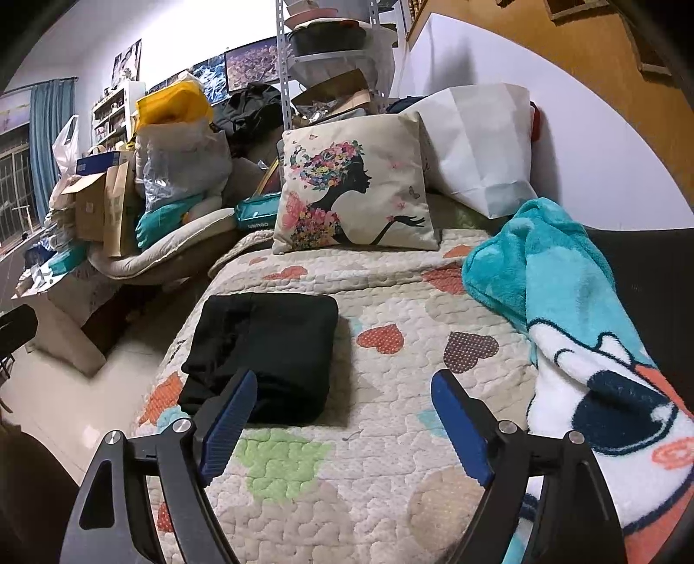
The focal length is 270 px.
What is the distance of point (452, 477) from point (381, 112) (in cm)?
103.9

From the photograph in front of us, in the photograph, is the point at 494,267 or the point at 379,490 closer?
the point at 379,490

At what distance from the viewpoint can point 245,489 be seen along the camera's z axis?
0.633ft

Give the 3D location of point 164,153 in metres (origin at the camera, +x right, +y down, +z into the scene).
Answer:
(-0.602, -0.489, 0.646)

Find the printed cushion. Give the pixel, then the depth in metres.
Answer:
(356, 195), 0.535 metres

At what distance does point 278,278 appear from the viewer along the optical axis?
518 mm

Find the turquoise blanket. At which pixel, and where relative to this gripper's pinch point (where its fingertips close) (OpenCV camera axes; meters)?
[564, 304], offset (0.249, -0.031, 0.096)

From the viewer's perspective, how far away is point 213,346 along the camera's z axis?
0.969 ft

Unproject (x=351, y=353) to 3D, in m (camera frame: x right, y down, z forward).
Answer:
(0.010, 0.072, 0.347)

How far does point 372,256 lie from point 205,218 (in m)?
0.48

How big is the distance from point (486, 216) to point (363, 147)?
32.4cm

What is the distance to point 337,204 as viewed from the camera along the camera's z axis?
0.54 m

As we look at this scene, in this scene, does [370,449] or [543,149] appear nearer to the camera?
[370,449]

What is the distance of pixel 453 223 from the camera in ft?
2.02

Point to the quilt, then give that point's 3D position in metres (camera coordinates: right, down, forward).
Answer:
(391, 456), at (0.045, 0.150, 0.220)

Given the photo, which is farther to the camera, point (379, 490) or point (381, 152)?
point (381, 152)

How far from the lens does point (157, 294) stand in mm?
1267

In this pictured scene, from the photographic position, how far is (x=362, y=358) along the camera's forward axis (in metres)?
0.34

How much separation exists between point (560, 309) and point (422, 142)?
1.794 feet

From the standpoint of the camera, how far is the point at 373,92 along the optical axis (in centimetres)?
82.9
